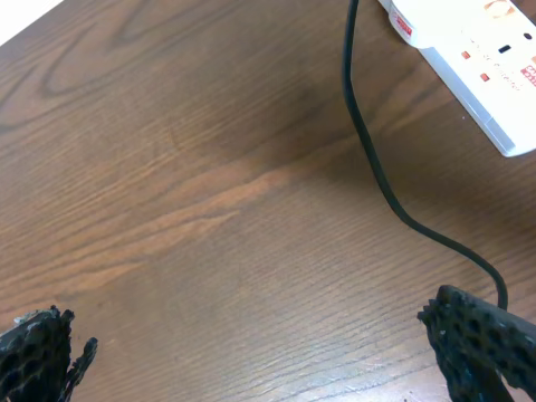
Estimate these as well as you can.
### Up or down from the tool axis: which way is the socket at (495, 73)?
Up

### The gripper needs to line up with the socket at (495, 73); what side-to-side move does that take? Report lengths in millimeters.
Right 184 millimeters

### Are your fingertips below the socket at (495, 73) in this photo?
Yes

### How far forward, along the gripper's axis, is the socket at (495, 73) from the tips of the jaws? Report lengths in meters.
0.200 meters

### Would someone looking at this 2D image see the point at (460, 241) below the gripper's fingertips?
No

